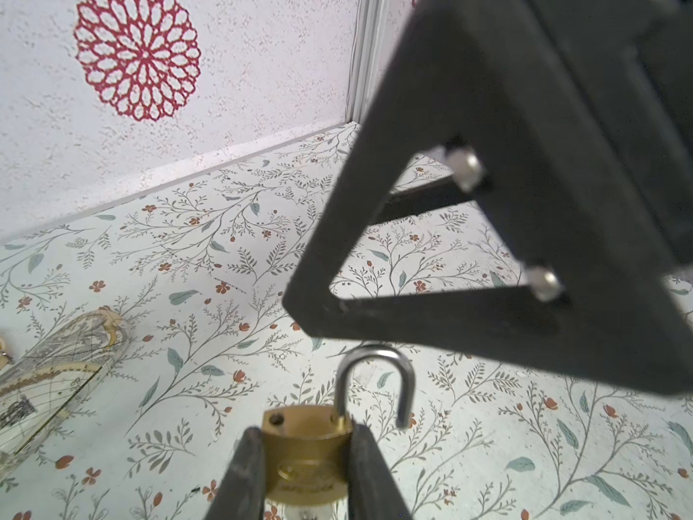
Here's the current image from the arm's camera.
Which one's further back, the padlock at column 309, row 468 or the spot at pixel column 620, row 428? The spot at pixel column 620, row 428.
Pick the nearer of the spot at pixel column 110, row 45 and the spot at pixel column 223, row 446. The spot at pixel column 223, row 446.
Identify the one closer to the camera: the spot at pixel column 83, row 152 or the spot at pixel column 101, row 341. The spot at pixel column 101, row 341.
